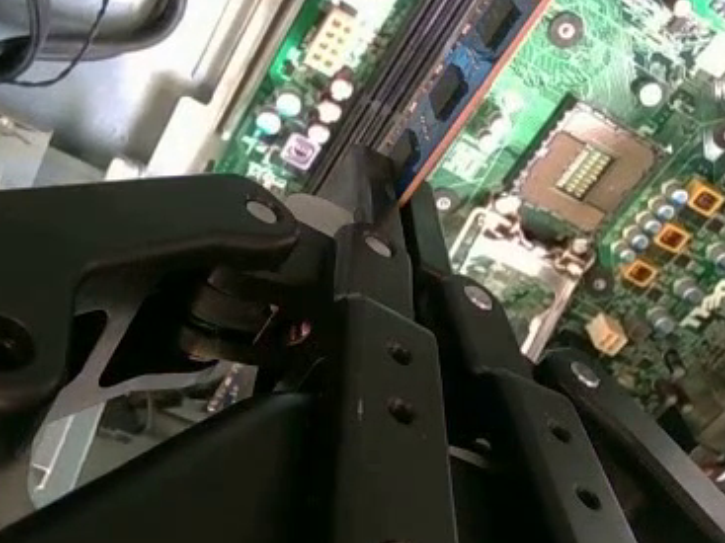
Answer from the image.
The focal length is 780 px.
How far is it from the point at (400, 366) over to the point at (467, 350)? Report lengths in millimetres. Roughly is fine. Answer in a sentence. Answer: The distance from the point at (400, 366) to the point at (467, 350) is 25 millimetres.
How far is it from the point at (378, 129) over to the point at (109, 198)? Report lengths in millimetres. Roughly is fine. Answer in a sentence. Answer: The distance from the point at (378, 129) to the point at (109, 198) is 182 millimetres.
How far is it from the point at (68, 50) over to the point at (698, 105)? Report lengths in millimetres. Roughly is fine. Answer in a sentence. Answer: The distance from the point at (68, 50) to the point at (698, 105) is 219 millimetres.
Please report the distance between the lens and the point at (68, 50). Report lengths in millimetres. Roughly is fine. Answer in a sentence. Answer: The distance from the camera to the point at (68, 50) is 256 millimetres.
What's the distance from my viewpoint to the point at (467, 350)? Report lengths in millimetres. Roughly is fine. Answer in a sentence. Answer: From where the picture was taken, the point at (467, 350) is about 113 millimetres away.
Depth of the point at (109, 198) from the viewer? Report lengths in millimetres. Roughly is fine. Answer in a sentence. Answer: Seen from the camera, the point at (109, 198) lies at a depth of 95 millimetres.
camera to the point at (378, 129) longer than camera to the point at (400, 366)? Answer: yep
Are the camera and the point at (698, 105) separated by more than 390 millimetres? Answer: nope
